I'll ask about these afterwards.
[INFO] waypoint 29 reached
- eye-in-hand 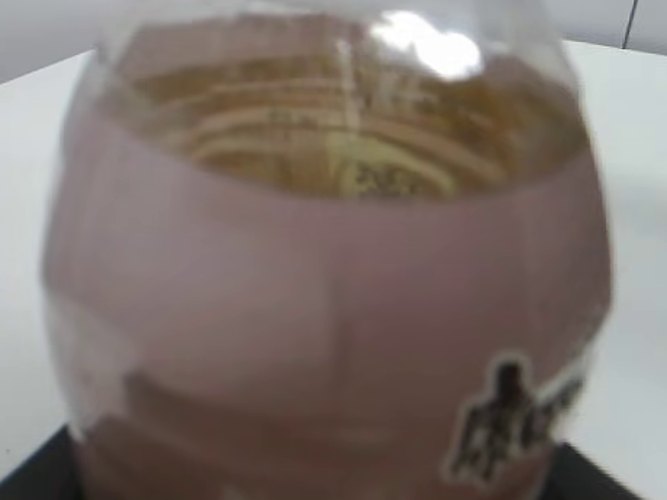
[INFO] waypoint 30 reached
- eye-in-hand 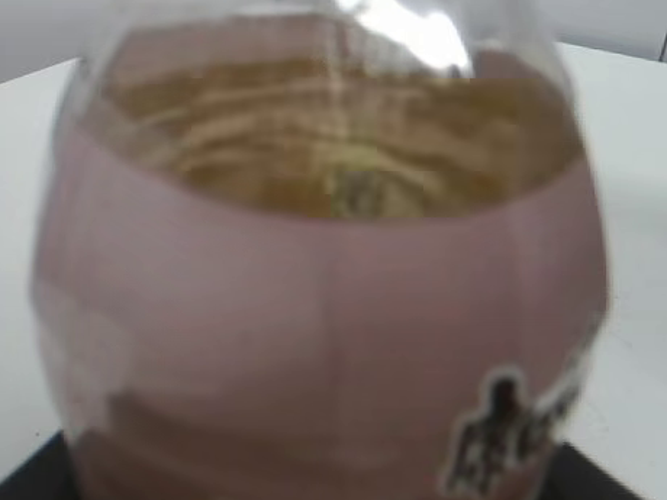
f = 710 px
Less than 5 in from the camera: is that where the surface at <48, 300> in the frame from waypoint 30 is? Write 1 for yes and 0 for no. 0
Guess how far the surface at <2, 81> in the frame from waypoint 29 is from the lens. 20.6 in
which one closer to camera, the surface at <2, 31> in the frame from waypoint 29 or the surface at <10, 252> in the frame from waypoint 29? the surface at <10, 252> in the frame from waypoint 29
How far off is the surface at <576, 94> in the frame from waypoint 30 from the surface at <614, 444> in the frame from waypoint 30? 12.0 in
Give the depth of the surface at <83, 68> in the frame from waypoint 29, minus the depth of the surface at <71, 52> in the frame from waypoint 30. -2.9 in
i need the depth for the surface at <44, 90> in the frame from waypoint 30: 17.8 in
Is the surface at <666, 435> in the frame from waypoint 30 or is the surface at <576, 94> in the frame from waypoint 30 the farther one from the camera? the surface at <576, 94> in the frame from waypoint 30
